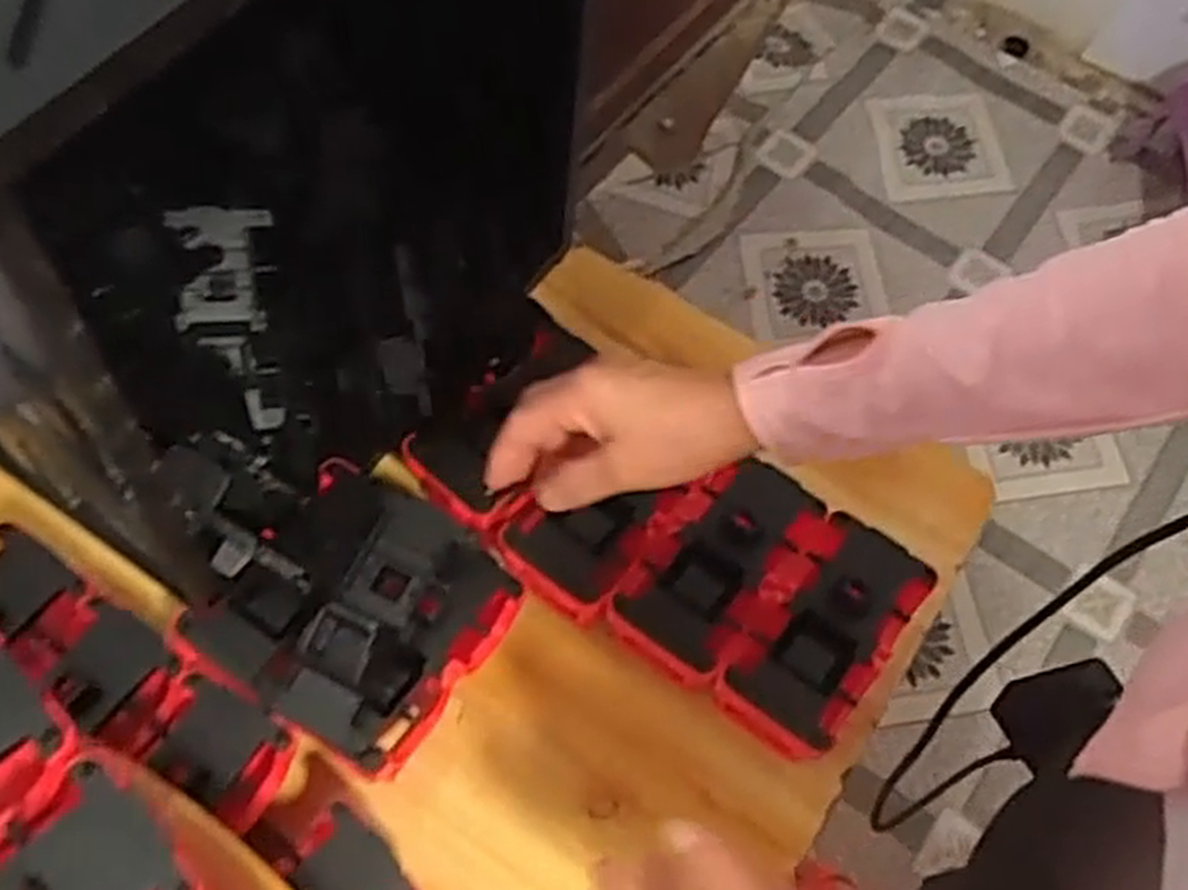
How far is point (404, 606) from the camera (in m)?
0.604
